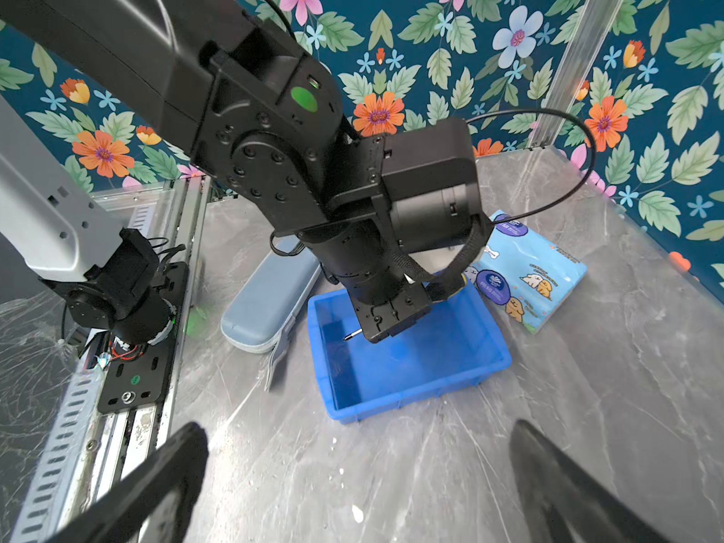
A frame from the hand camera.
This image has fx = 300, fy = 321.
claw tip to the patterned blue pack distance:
0.36 m.
